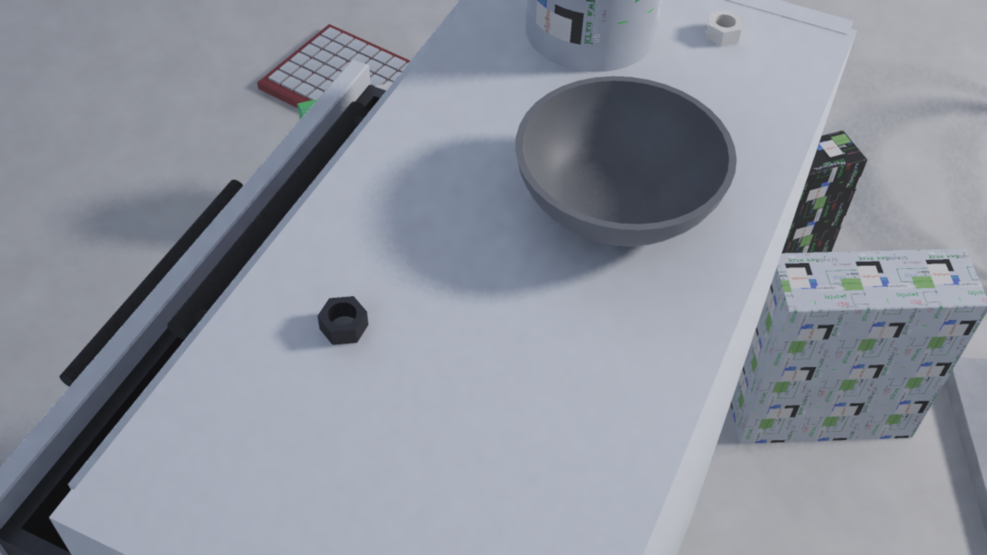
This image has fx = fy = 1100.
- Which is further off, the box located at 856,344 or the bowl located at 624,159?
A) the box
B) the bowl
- A) the box
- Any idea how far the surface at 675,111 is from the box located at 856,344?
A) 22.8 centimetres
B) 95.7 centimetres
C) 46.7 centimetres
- C) 46.7 centimetres
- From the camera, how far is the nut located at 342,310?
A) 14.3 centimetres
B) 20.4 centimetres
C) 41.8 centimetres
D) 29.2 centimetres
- C) 41.8 centimetres
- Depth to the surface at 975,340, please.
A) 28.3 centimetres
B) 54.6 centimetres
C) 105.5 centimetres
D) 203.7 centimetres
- C) 105.5 centimetres
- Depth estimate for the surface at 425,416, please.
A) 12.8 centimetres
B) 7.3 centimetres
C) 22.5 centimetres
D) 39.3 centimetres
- D) 39.3 centimetres
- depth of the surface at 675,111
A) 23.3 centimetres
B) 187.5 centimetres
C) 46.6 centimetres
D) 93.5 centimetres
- C) 46.6 centimetres
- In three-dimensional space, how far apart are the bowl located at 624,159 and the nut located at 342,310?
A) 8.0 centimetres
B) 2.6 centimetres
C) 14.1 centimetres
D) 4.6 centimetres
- C) 14.1 centimetres
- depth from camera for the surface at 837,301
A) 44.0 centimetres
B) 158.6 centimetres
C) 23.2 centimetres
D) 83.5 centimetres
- D) 83.5 centimetres
